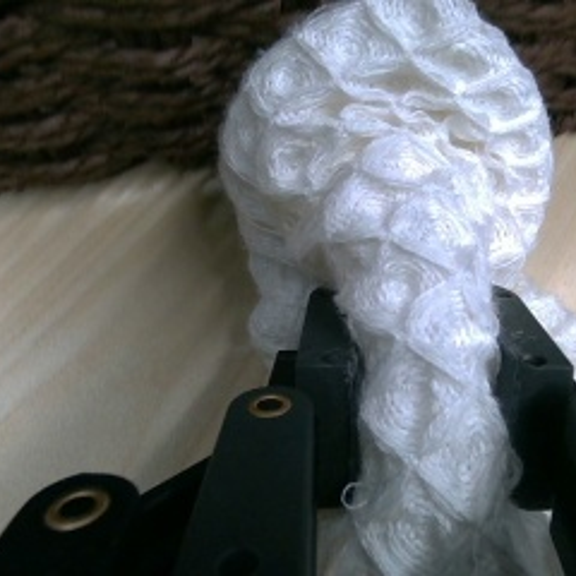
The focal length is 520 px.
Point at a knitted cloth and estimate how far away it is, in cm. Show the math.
Position in the image: (387, 140)
Endpoints: (269, 52), (518, 471)
Size in pixels = √((518 - 269)² + (471 - 52)²) = 487 px
Actual size ≈ 7.2 cm
Depth = focal length · actual size / size in pixels = 520 · 7.2 / 487 = 7.7 cm
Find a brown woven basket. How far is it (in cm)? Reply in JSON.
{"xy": [22, 92], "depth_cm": 9.2}
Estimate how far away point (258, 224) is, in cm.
9.0
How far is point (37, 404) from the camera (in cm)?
11.5
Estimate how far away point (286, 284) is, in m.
0.10
